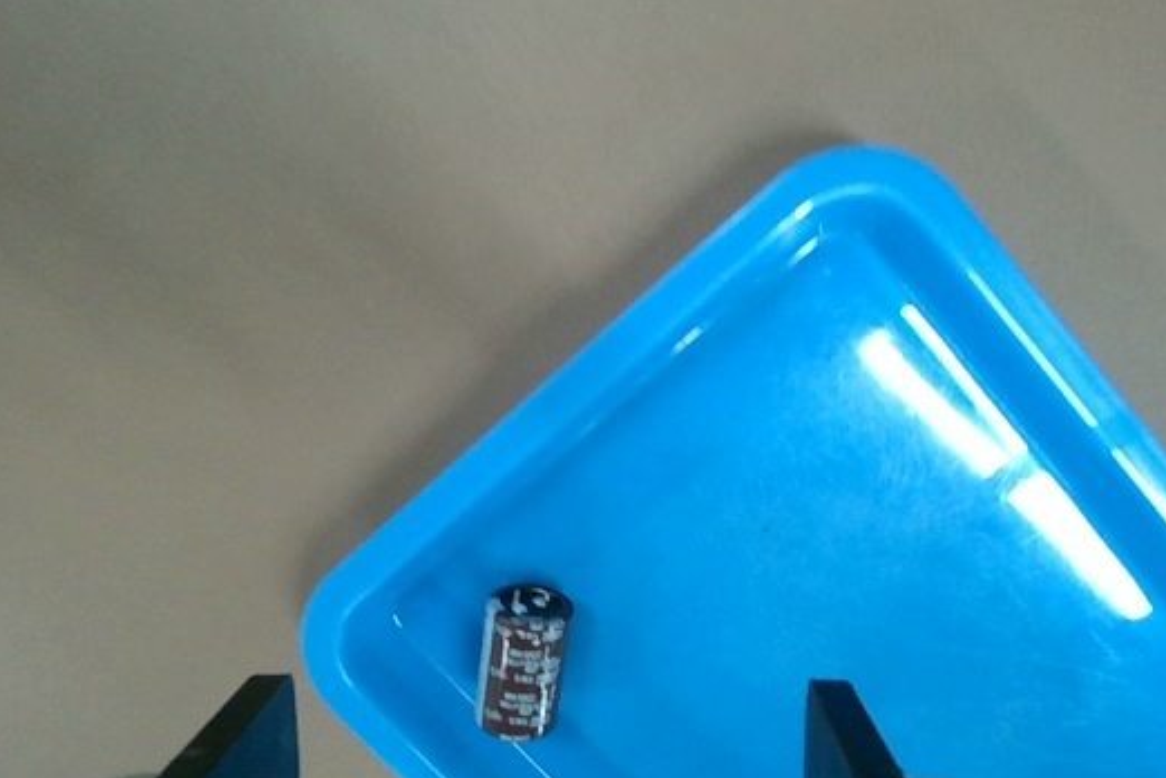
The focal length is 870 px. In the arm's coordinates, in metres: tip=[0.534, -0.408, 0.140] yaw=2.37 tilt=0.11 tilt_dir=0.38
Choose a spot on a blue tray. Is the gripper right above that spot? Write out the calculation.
Blue tray: at (934, 591)
Going straight down, the gripper lands at: (595, 498)
Gap right in the picture ≈ 0.120 m
Gap up in the picture ≈ -0.036 m
Picture right, in the arm's axes = (cos(yaw), sin(yaw)) = (cos(2.37), sin(2.37)) = (-0.717, 0.697)
Picture up, in the arm's axes = (-sin(yaw), cos(yaw)) = (-0.697, -0.717)
Move = gap right × picture right + gap up × picture up = 0.120 × (-0.717, 0.697) + (-0.036) × (-0.697, -0.717) = (-0.061, 0.109) m
Target = tip + move = (0.534, -0.408) + (-0.061, 0.109) = (0.473, -0.299) m
Distance to move = √((-0.061)² + 0.109²) = 0.125 m
Lined up (within 0.02 m)? 0.125 ≥ 0.02, so no
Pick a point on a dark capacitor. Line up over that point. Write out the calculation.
Dark capacitor: at (523, 662)
Going straight down, the gripper lands at: (595, 498)
Gap right in the picture ≈ -0.024 m
Gap up in the picture ≈ -0.048 m
Picture right, in the arm's axes = (cos(yaw), sin(yaw)) = (cos(2.37), sin(2.37)) = (-0.717, 0.697)
Picture up, in the arm's axes = (-sin(yaw), cos(yaw)) = (-0.697, -0.717)
Move = gap right × picture right + gap up × picture up = -0.024 × (-0.717, 0.697) + (-0.048) × (-0.697, -0.717) = (0.051, 0.018) m
Target = tip + move = (0.534, -0.408) + (0.051, 0.018) = (0.585, -0.390) m
Distance to move = √(0.051² + 0.018²) = 0.054 m
Lined up before the move (within 0.02 m)? 0.054 ≥ 0.02, so no
